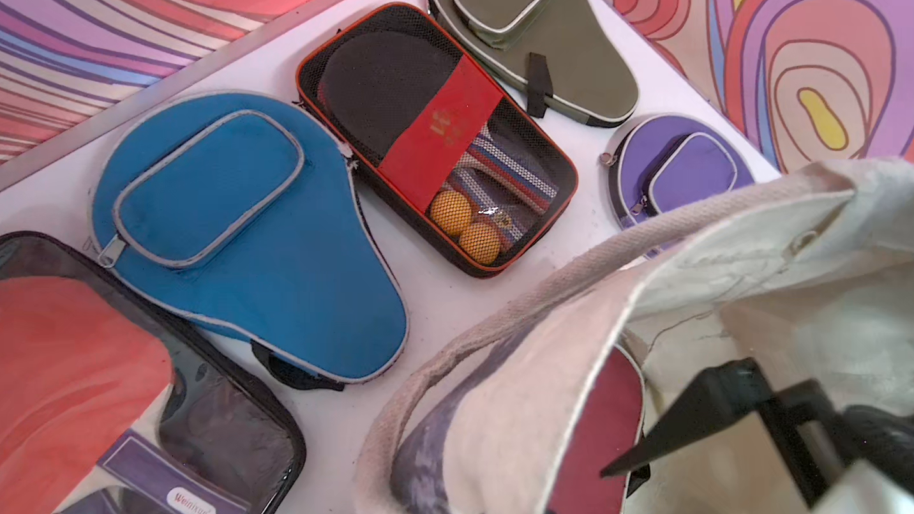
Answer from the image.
Prompt: If the blue case seen at (230,231) were slid straight up to the top edge of the photo, would it still be in the left half?
Response: yes

Prompt: Hit the blue case seen at (230,231) from its right side, as seen in the image: would it move toward the picture's middle?
Response: no

